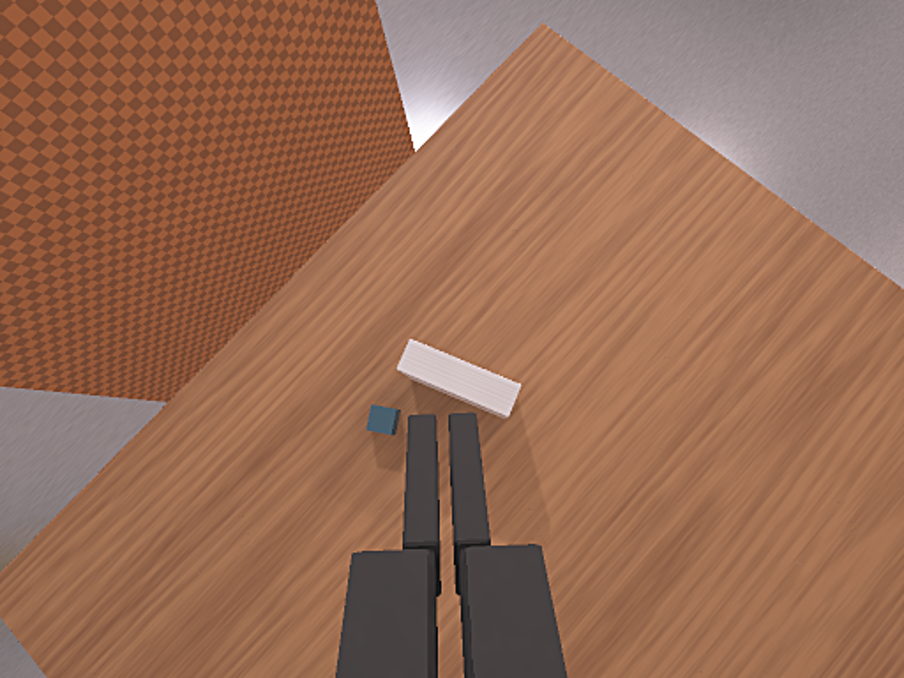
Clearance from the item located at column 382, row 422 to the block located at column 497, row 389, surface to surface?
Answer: 0.030m
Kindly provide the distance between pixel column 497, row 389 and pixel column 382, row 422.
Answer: 0.116m
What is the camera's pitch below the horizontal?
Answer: 79 deg
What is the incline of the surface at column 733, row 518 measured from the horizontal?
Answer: 0 deg
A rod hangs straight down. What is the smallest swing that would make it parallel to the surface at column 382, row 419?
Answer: 89 deg
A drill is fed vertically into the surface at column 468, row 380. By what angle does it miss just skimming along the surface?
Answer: 90 deg
